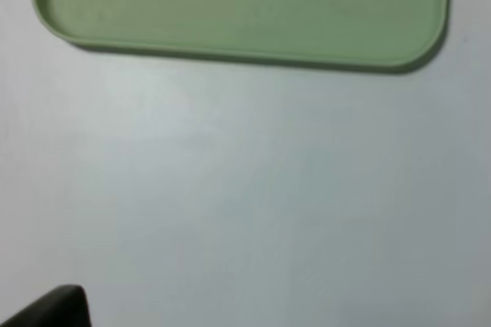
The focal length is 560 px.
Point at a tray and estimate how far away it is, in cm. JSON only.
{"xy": [249, 23], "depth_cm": 37.5}
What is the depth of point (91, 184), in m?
0.38
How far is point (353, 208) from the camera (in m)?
0.37
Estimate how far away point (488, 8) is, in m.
0.37
